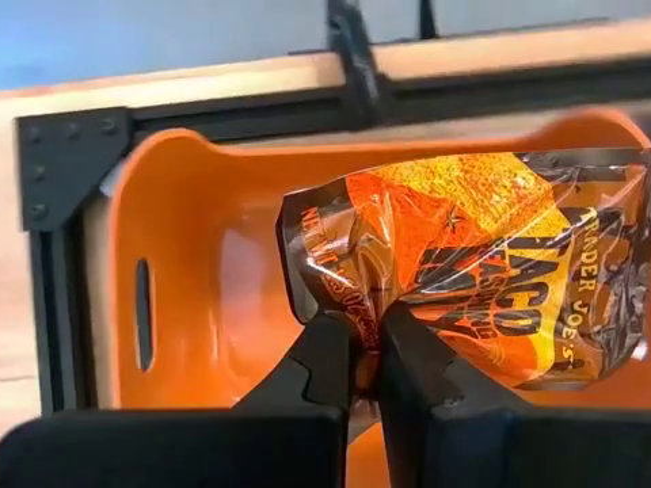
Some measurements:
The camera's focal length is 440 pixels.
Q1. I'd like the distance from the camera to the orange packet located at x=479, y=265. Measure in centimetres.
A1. 10.3cm

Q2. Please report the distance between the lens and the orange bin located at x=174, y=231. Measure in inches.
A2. 8.0in

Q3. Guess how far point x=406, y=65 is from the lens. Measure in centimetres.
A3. 23.7cm

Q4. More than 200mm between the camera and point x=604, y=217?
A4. no

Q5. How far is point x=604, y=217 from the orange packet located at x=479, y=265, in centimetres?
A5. 3.4cm

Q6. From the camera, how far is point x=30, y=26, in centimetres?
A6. 25.6cm

